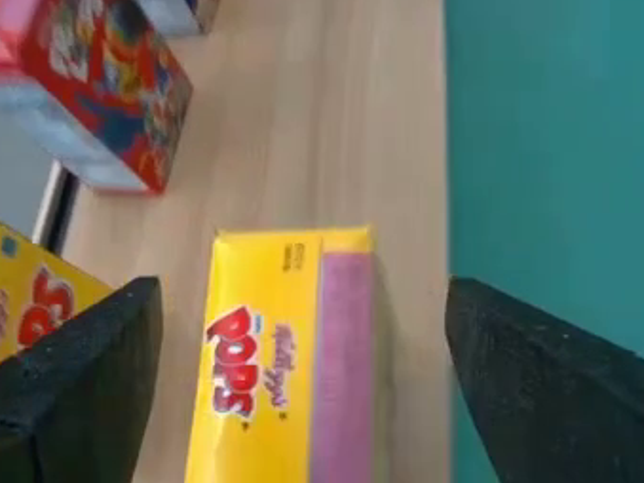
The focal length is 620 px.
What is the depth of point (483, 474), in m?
0.260
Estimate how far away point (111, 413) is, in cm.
7.9
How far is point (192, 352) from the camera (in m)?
0.279
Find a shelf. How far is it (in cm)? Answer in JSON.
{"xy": [378, 77], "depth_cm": 31.4}
